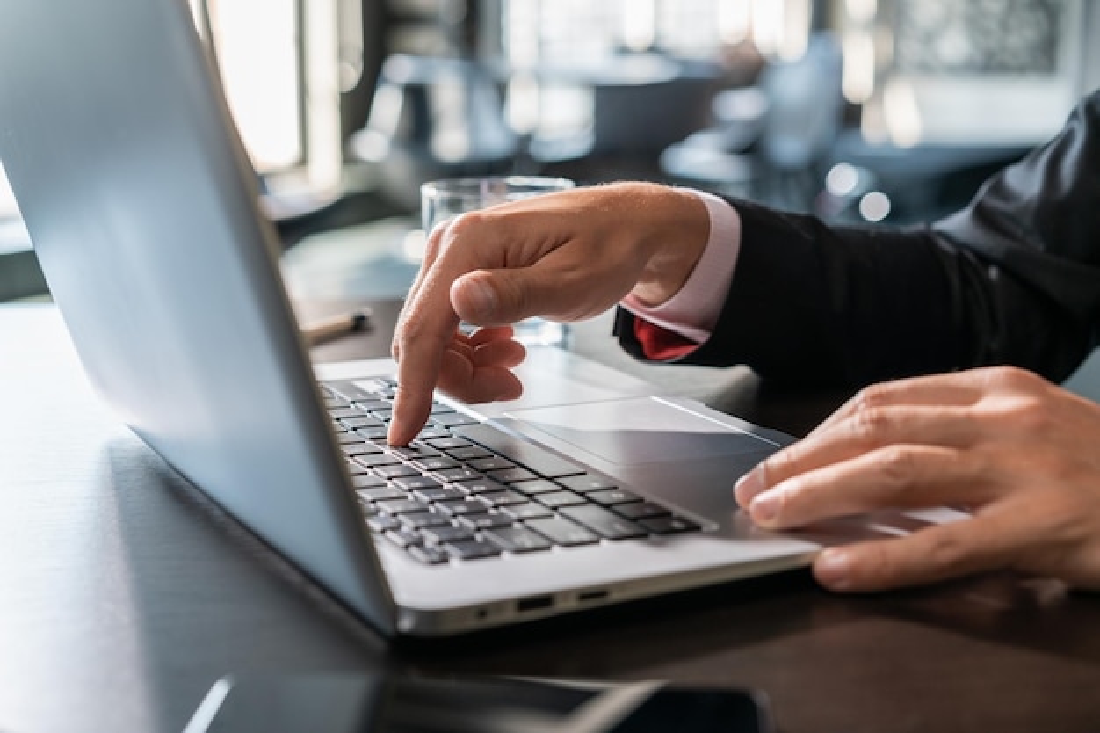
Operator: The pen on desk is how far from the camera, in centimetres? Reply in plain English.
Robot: Somewhere near 122.2 cm.
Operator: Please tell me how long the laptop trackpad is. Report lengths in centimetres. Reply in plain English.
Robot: Roughly 10.7 cm at its longest.
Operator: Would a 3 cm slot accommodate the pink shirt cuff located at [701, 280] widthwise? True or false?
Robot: False
